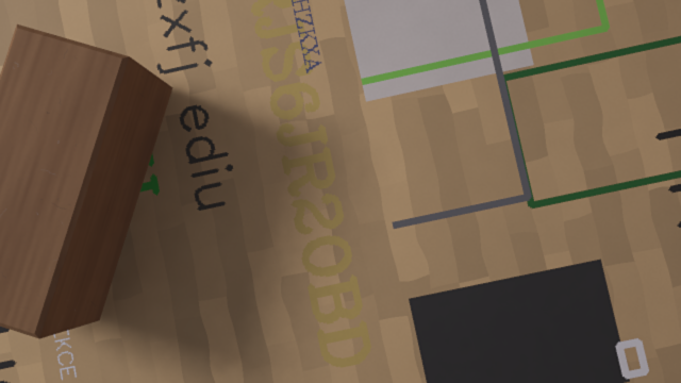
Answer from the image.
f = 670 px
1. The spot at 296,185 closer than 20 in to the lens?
yes
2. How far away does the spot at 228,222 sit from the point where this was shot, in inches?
9.0 in
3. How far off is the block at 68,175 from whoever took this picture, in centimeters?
18.8 cm
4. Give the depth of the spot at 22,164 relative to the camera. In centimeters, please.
18.9 cm
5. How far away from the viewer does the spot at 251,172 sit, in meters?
0.229 m
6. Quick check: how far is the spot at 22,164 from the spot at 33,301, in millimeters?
39 mm
